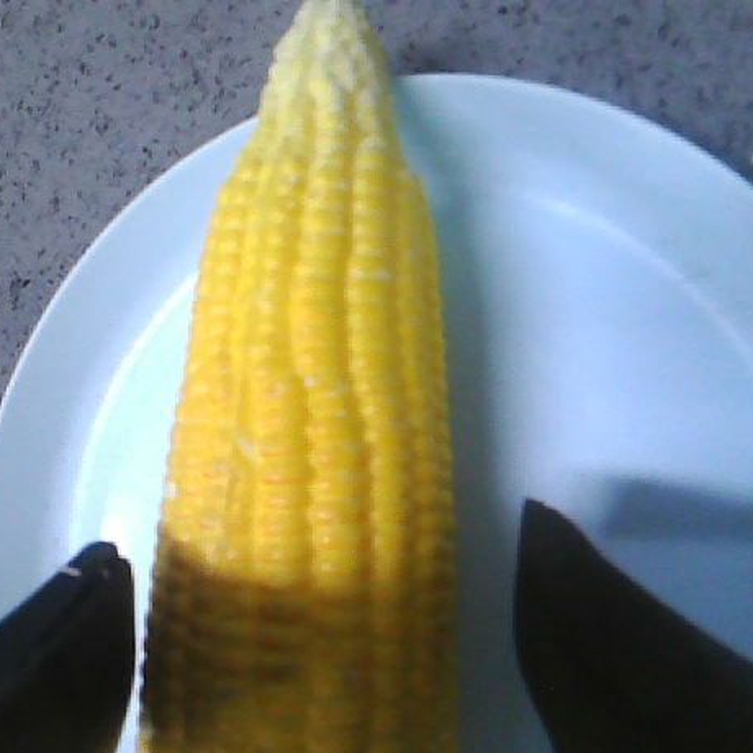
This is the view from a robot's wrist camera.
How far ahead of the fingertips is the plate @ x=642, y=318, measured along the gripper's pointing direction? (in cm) 3.3 centimetres from the fingertips.
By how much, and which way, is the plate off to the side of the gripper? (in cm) 5.2 centimetres to the right to line up with the plate.
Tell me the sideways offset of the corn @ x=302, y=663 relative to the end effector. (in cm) 0.4 centimetres to the left to line up with the corn.
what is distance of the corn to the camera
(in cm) About 10.8 centimetres.
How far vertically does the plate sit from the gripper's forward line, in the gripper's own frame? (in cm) Should be 3.2 centimetres up.
